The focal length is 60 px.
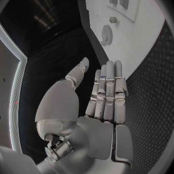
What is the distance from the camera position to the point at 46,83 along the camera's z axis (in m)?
0.803

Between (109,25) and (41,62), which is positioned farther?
(41,62)

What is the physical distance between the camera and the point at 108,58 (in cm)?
24.6

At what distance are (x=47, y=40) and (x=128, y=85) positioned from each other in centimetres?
152.5

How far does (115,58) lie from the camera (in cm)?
19.2

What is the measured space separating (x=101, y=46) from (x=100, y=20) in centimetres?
11.2

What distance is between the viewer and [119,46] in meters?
0.147

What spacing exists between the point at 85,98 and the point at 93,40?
51.4cm

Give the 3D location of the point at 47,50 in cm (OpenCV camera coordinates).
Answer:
(-81.5, -61.5, 95.7)

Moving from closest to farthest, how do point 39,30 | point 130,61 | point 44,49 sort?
point 130,61
point 39,30
point 44,49

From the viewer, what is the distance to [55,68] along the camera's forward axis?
0.845 meters

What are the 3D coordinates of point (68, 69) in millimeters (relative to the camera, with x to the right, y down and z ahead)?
(-269, -207, 822)

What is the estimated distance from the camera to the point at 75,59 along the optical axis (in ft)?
2.785

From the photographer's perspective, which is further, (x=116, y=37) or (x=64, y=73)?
(x=64, y=73)

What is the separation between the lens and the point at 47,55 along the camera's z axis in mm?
929

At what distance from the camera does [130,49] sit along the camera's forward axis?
111mm

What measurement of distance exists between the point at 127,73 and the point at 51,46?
134.0 cm
